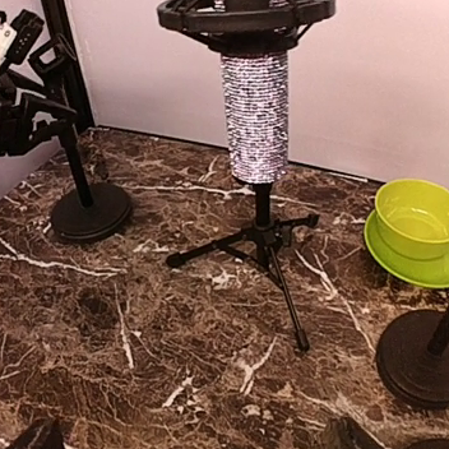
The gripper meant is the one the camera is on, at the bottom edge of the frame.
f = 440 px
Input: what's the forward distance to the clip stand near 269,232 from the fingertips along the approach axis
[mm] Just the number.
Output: 314
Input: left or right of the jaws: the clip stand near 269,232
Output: right
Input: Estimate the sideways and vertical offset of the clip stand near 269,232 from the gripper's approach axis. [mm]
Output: 75 to the right, then 104 down
